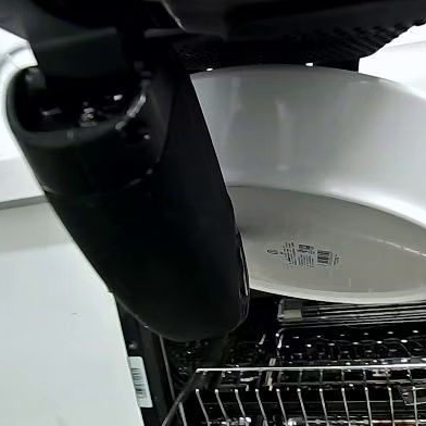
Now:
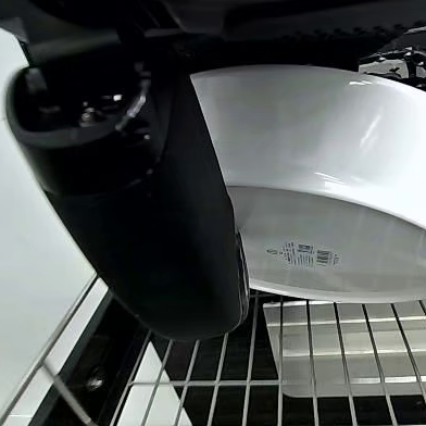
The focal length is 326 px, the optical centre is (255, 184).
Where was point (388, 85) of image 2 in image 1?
moved
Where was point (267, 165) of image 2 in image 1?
moved
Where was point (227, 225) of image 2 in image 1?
on the gripper
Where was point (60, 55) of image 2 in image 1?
on the gripper
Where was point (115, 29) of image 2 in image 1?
on the gripper
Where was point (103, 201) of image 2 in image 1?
on the gripper
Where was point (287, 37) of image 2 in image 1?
on the gripper
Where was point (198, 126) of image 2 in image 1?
on the gripper
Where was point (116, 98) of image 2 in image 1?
on the gripper
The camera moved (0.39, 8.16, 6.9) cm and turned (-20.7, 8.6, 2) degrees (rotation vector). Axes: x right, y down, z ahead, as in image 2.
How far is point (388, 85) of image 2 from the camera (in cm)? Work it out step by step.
Same point in image 1: it moved, so can't triangulate
Estimated depth: about 10.1 cm
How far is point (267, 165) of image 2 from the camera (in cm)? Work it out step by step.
Same point in image 1: it moved, so can't triangulate
Estimated depth: about 10.3 cm
